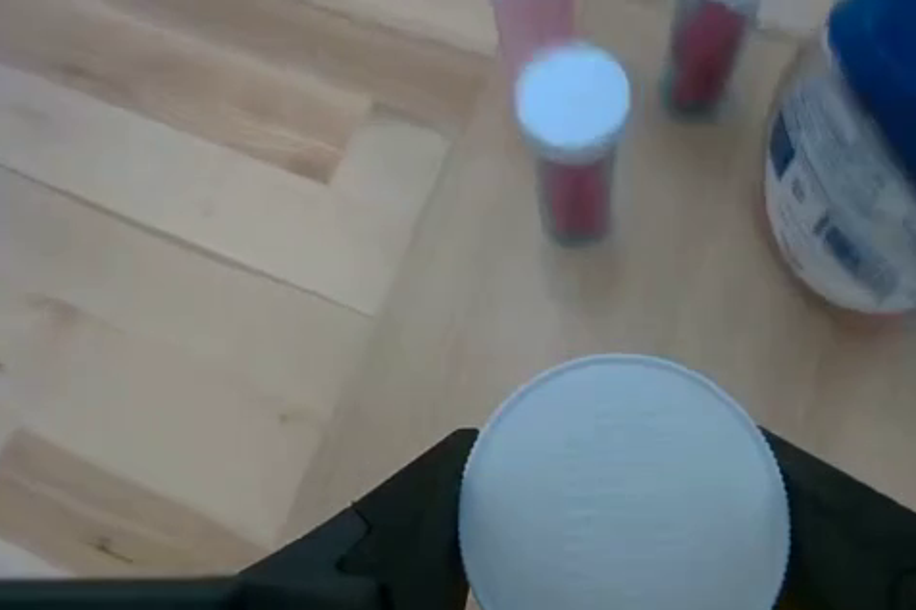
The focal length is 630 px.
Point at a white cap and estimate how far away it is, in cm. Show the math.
Location: (624, 510)
Edges: (460, 524), (788, 524)
Size in the image = 788 - 460 = 328 px
True size ≈ 4.3 cm
Depth = focal length * true size / size in the image = 630 * 4.3 / 328 = 8.3 cm
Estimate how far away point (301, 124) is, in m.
0.268
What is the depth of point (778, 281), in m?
0.192
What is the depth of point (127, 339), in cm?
25.2
